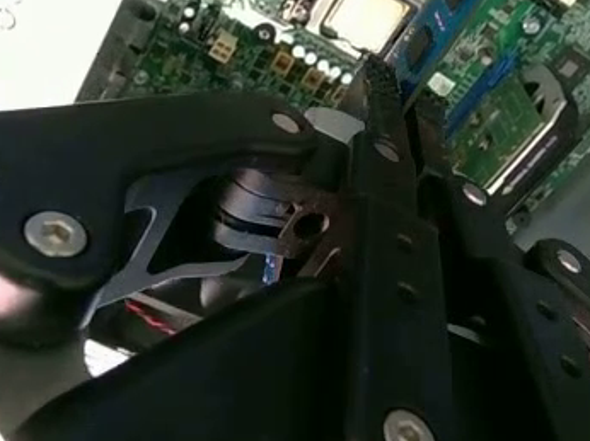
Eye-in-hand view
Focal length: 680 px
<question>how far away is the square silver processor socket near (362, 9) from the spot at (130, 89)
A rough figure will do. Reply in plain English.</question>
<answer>About 131 millimeters.</answer>
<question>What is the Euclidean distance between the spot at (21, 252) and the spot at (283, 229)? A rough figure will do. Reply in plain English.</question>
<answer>The distance is about 50 millimeters.</answer>
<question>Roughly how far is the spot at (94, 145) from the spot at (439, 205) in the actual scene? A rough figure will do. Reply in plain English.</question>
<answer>~64 millimeters</answer>
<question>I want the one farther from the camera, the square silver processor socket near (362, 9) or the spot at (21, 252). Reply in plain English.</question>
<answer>The more distant is the square silver processor socket near (362, 9).</answer>
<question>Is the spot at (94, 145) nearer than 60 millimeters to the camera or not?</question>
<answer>Nope.</answer>
